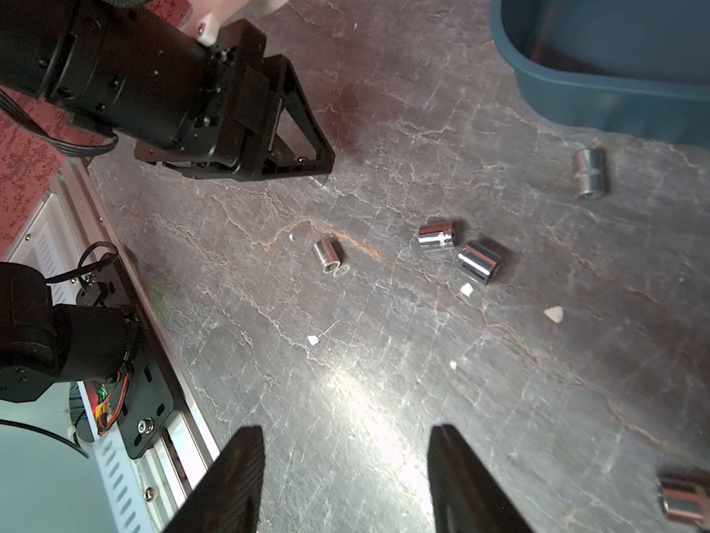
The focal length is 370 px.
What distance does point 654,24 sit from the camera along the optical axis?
210 millimetres

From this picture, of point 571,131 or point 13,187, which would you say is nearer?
point 571,131

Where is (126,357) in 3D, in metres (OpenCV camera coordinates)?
(-0.214, 0.078, 0.342)

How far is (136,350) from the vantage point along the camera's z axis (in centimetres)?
35.0

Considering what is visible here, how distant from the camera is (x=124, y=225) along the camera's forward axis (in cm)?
41.4

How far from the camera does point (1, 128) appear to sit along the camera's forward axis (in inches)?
17.16

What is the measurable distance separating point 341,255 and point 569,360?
0.509 ft

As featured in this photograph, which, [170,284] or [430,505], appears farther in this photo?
[170,284]

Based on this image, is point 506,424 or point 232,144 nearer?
point 232,144

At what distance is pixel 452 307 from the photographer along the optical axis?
0.784 ft

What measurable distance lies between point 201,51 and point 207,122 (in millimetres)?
37

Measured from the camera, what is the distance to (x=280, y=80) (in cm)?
18.9

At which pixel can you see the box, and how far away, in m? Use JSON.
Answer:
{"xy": [697, 103], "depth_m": 0.151}

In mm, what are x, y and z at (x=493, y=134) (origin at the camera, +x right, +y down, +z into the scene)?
(92, -83, 245)

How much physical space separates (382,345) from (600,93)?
17.7 centimetres

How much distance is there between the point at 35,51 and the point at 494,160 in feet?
0.79

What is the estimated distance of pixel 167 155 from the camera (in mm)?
196

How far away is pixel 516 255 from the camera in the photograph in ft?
0.75
